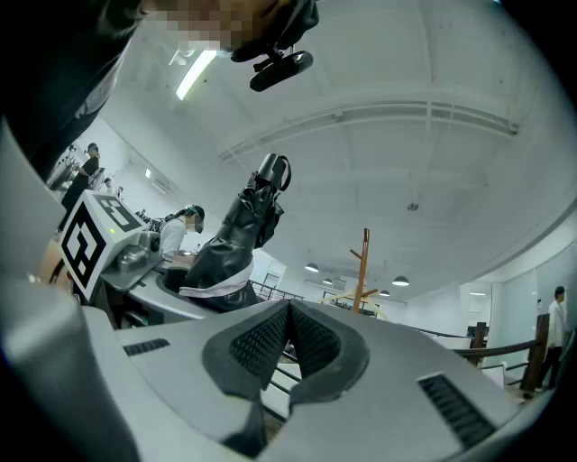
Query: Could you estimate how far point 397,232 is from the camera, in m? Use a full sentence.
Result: Measured from the camera, point 397,232 is 3.264 metres away.
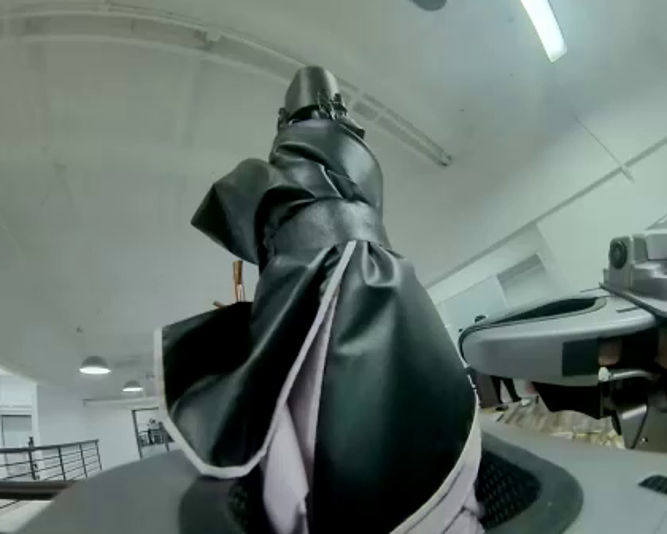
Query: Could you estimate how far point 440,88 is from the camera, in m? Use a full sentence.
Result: Measured from the camera, point 440,88 is 2.010 metres away.
